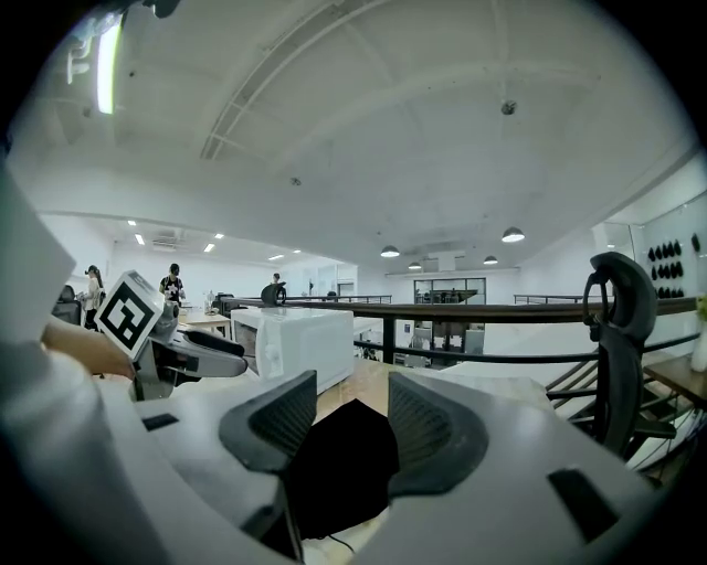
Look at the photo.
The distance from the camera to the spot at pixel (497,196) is 108.8 in.
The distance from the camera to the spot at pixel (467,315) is 24.3 in.
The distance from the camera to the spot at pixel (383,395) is 18.2 in.
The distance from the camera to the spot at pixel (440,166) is 95.8 in.
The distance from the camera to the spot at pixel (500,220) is 137.1 in.
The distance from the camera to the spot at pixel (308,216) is 132.5 in.
